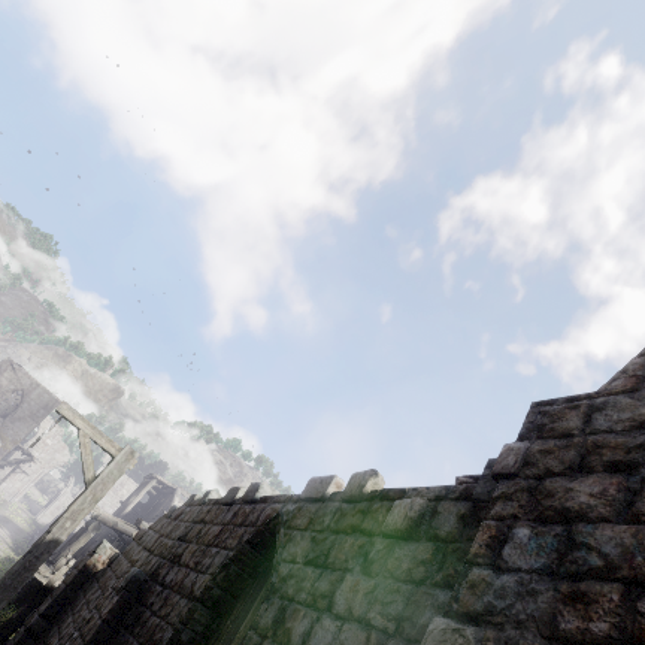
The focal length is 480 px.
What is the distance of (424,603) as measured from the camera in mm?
3474

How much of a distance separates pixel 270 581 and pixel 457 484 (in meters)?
2.65

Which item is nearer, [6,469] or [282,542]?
[282,542]

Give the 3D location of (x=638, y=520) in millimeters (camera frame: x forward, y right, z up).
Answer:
(2513, 1722, -1097)

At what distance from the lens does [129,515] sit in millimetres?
41182

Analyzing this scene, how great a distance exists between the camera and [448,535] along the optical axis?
387 centimetres

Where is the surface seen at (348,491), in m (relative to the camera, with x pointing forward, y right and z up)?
(5.41, 0.30, -2.03)

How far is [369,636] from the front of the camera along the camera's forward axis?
11.9 ft

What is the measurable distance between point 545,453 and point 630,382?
76 cm

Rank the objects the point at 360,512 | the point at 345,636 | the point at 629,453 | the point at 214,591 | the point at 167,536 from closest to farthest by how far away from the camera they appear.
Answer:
1. the point at 629,453
2. the point at 345,636
3. the point at 360,512
4. the point at 214,591
5. the point at 167,536

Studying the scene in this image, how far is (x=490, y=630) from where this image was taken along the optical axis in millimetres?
2574

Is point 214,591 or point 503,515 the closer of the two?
point 503,515

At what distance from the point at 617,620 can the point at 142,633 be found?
7.33 m

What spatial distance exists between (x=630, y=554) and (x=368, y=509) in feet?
9.72

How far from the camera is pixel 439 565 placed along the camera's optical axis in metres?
3.68

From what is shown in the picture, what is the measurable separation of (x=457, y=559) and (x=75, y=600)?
39.6ft

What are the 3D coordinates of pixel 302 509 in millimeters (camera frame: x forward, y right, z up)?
(6086, -270, -2530)

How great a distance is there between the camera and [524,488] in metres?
3.26

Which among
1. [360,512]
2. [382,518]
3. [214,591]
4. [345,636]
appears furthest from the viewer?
[214,591]

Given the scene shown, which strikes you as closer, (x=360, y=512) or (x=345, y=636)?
(x=345, y=636)

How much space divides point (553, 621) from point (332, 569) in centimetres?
274

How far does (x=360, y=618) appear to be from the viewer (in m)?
3.84

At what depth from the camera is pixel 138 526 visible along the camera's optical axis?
862 inches
